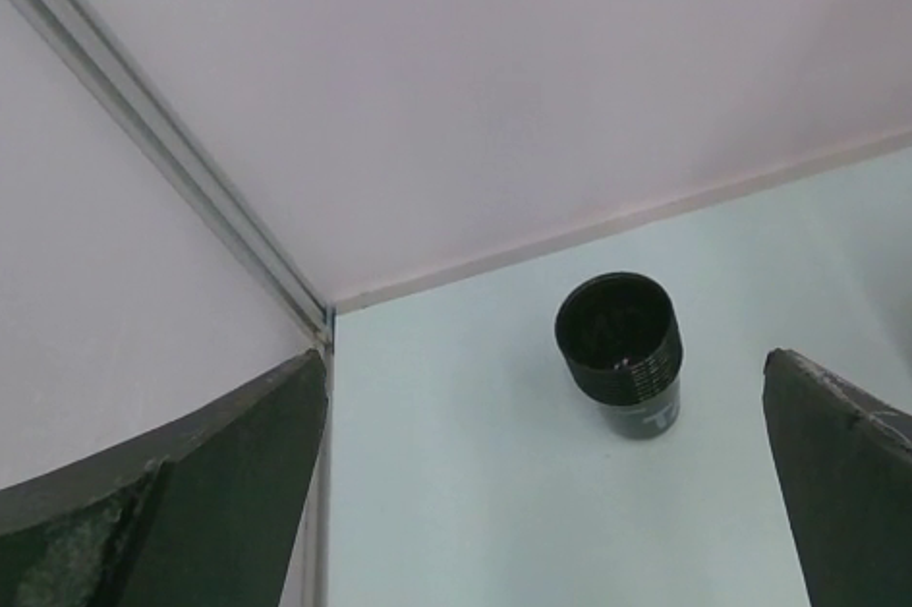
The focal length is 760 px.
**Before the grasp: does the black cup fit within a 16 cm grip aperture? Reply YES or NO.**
YES

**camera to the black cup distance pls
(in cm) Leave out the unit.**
60.6

